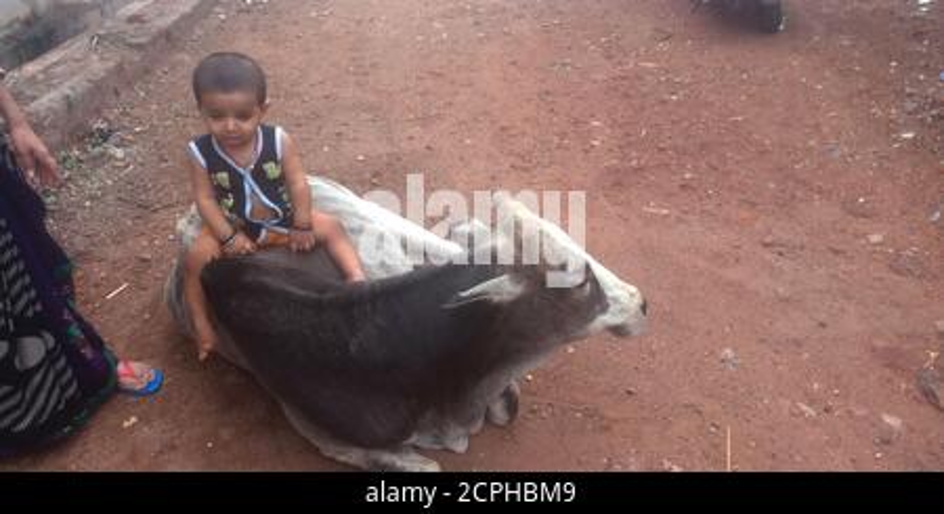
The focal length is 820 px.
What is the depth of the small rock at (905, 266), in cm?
417.6
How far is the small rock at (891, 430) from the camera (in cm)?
330.9
